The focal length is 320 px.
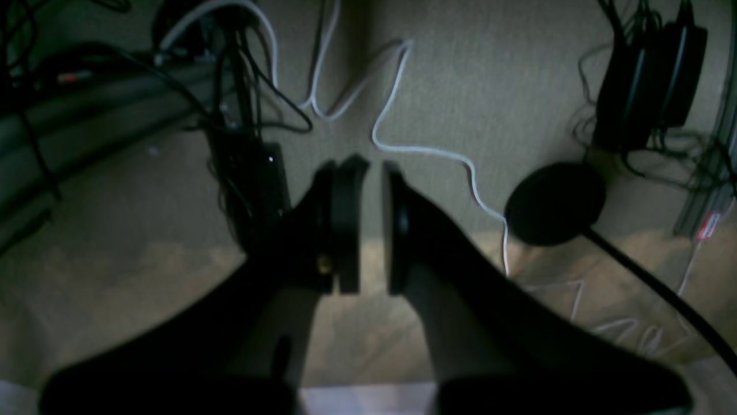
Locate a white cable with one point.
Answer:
(405, 149)

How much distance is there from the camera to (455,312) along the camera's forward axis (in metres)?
0.067
